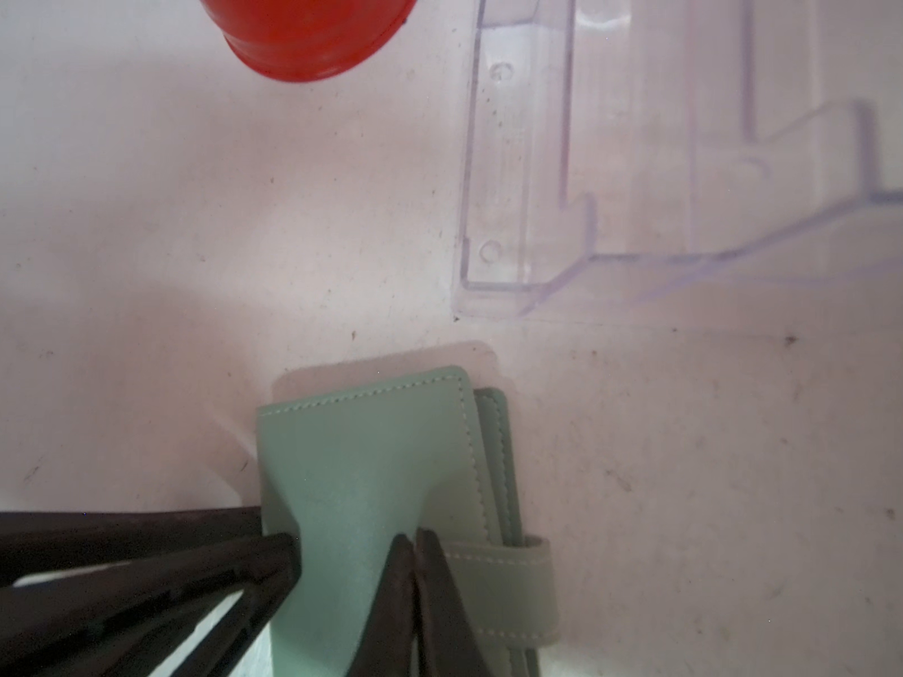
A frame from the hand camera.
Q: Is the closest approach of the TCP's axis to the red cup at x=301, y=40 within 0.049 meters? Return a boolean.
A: false
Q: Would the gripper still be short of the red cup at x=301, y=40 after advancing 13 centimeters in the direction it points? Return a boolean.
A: false
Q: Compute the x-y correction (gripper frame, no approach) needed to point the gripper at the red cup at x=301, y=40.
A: 0.036 meters to the left / 0.115 meters up
